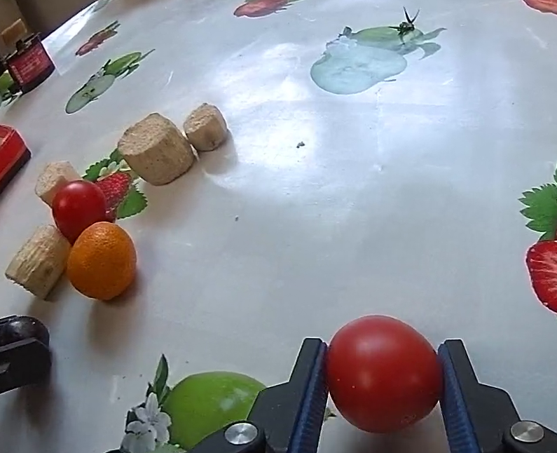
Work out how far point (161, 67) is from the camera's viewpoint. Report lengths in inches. 14 inches
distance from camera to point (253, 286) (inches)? 7 inches
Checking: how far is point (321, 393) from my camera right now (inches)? 4 inches
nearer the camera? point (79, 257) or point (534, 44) point (79, 257)
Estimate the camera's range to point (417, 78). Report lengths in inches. 9 inches
